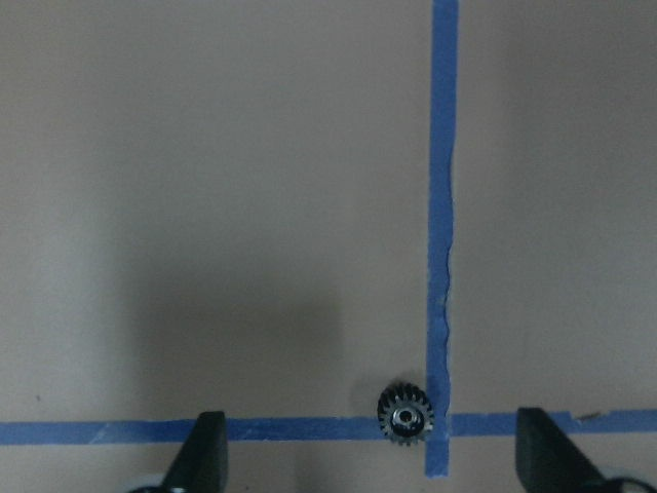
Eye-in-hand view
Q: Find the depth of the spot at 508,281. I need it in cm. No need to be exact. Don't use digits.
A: Nineteen centimetres
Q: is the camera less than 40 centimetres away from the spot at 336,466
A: Yep
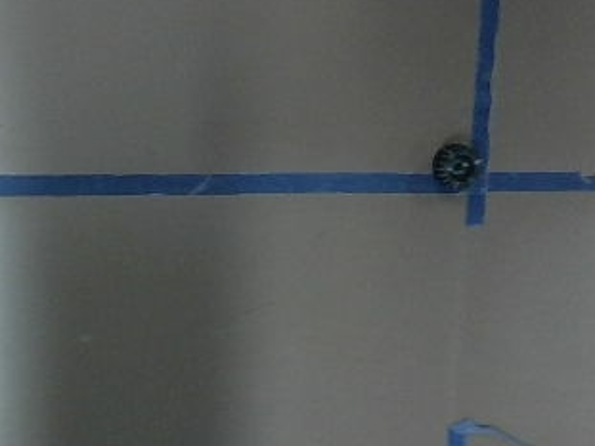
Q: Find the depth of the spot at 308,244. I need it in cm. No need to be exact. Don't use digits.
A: Forty-five centimetres
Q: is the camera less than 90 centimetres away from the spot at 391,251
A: Yep
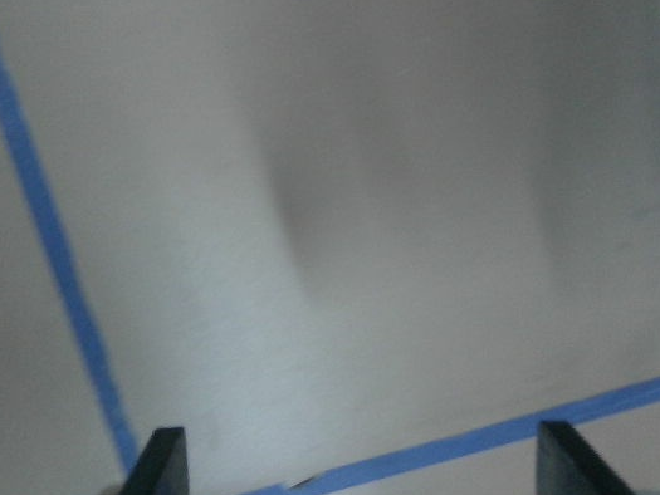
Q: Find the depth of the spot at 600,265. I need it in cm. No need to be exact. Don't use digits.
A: Twenty-two centimetres
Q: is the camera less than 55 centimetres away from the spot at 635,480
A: Yep
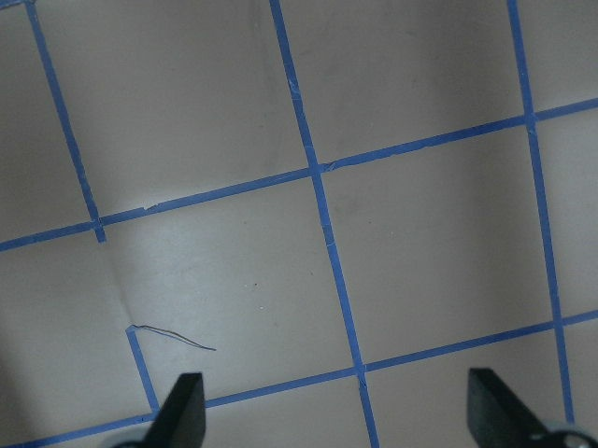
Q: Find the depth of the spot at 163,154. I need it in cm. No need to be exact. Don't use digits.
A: Forty-seven centimetres
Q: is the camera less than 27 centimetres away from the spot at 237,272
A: Nope
